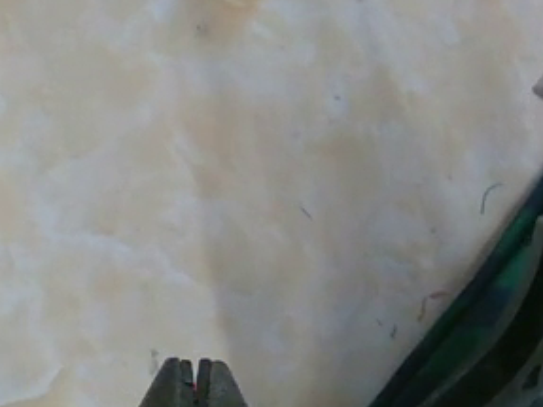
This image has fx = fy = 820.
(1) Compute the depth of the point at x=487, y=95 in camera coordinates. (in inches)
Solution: Around 16.1 inches.
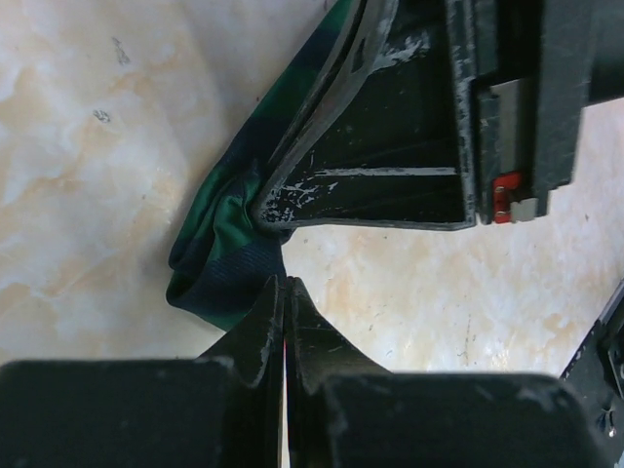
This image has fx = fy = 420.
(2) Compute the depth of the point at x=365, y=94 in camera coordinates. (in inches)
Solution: Around 4.8 inches.
